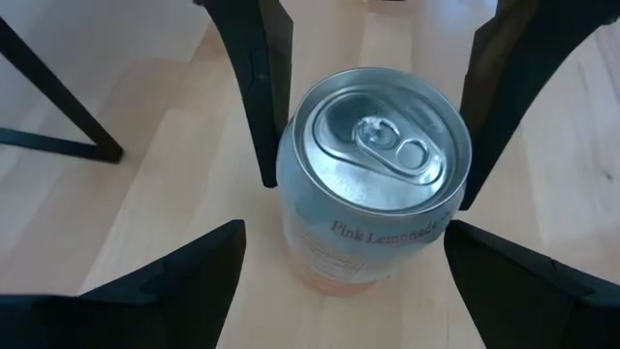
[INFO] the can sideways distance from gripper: right 0.009 meters
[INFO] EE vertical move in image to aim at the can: up
